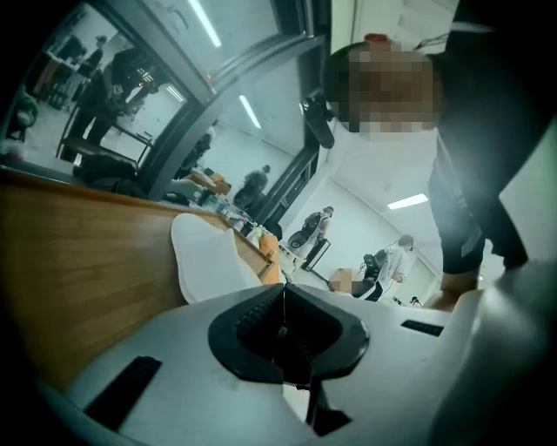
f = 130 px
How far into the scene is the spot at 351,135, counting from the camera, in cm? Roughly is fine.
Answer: 202 cm
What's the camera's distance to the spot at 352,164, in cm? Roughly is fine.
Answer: 284 cm
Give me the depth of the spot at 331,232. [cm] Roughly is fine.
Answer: 364 cm
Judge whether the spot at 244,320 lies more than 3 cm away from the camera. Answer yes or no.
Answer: yes
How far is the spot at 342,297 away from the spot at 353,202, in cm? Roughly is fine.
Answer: 420 cm
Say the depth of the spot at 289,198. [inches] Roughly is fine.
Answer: 114 in
